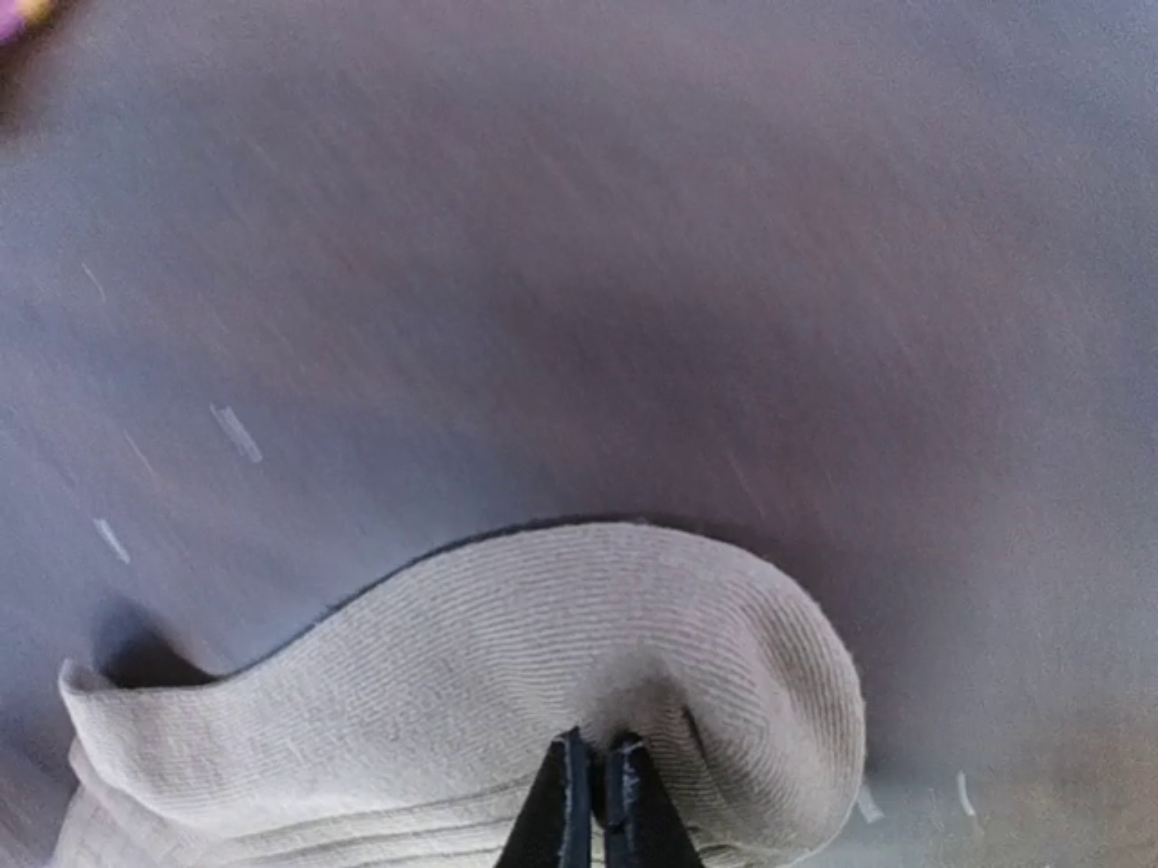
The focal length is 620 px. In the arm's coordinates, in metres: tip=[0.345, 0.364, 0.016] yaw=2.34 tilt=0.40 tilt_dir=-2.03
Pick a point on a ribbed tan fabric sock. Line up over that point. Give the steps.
Ribbed tan fabric sock: pixel (384, 742)
Where the gripper would land: (600, 747)
Error right in the picture: about -0.039 m
Error up in the picture: about -0.001 m
Picture right, in the arm's axes = (cos(yaw), sin(yaw)) = (cos(2.34), sin(2.34)) = (-0.696, 0.718)
Picture up, in the arm's axes = (-sin(yaw), cos(yaw)) = (-0.718, -0.696)
Move = error right * picture right + error up * picture up = -0.039 * (-0.696, 0.718) + (-0.001) * (-0.718, -0.696) = (0.028, -0.027) m
New position = tip + move = (0.345, 0.364) + (0.028, -0.027) = (0.373, 0.337) m
Length of the move = sqrt(0.028^2 + (-0.027)^2) = 0.039 m
Lined up to begin with (within 0.02 m)? 0.039 >= 0.02, so no
